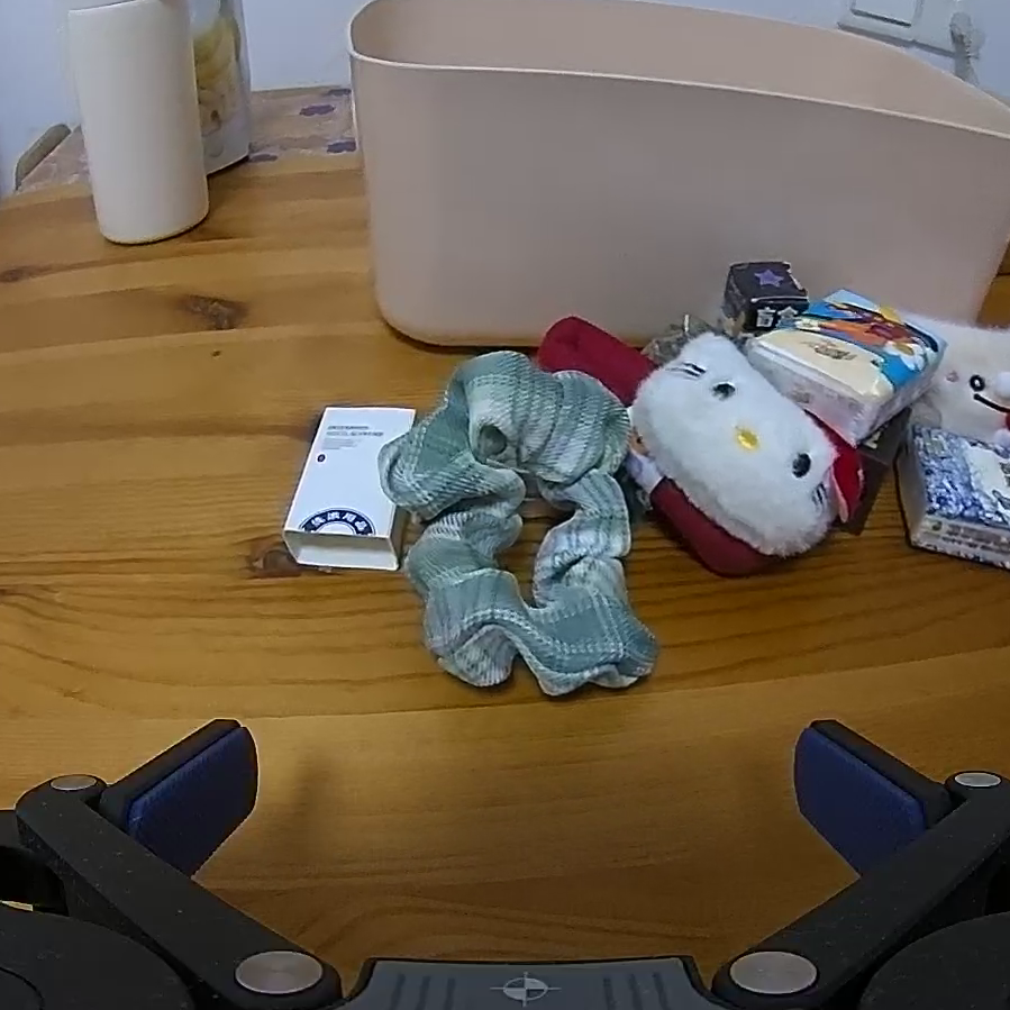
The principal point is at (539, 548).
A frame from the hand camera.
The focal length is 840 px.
<question>Relative to the camera, what is the 3D location of the fluffy white plush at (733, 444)? Give three values in centimeters along the axes x right, y down, z forward.</question>
<answer>[5.5, -2.3, 22.1]</answer>
